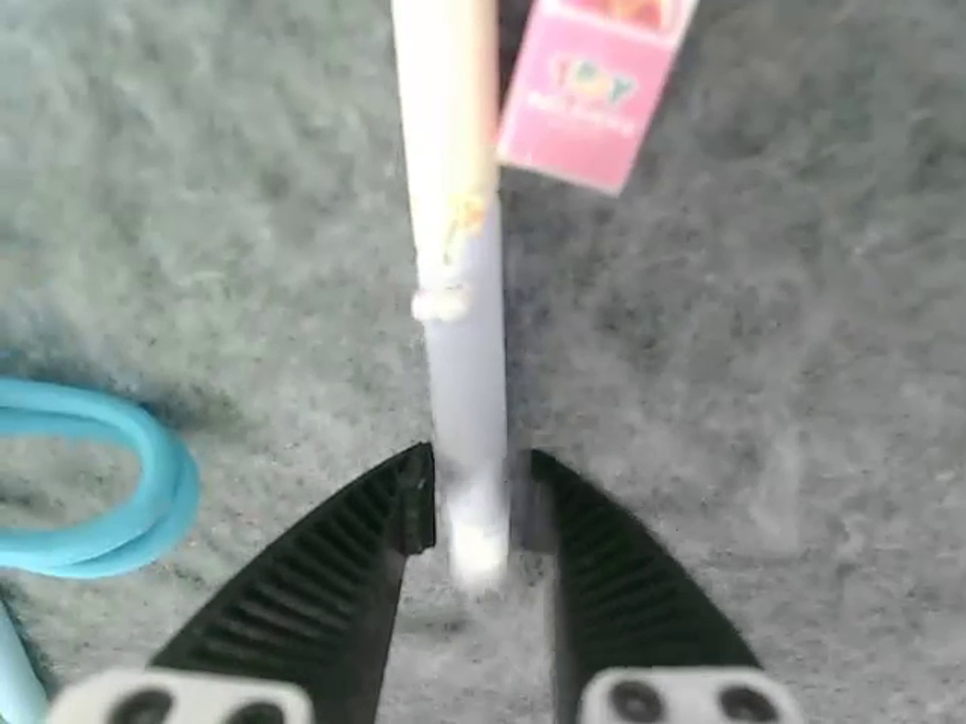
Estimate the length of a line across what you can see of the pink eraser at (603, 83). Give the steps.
True size ~ 1.7 cm
Opposite edges: (516, 58), (658, 99)
Apparent size = sqrt((658 - 516)**2 + (99 - 58)**2) = 148 px
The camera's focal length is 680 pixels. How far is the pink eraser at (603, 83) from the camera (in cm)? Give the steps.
Distance from the camera = focal length * true size / apparent size = 680 * 1.7 / 148 = 7.8 cm
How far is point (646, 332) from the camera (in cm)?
11.3
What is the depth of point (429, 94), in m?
0.088
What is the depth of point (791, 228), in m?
0.101
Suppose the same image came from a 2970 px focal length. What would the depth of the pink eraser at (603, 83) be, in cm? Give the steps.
Distance from the camera = focal length * true size / apparent size = 2970 * 1.7 / 148 = 34.1 cm
